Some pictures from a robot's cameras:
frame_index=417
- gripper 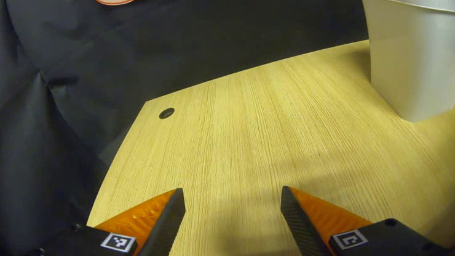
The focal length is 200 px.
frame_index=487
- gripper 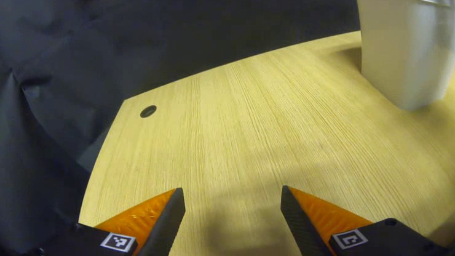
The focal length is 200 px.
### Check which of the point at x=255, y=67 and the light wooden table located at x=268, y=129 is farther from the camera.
The point at x=255, y=67

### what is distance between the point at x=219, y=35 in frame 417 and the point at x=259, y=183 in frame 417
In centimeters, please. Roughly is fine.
~38 centimetres

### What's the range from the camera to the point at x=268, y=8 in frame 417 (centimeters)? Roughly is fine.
~37 centimetres

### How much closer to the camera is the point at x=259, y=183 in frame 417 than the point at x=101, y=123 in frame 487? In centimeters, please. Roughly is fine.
21 centimetres

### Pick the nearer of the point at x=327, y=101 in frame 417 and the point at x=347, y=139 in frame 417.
The point at x=347, y=139 in frame 417

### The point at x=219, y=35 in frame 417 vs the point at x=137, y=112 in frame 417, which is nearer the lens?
The point at x=219, y=35 in frame 417

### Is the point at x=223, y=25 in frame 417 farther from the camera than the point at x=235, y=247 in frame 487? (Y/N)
Y

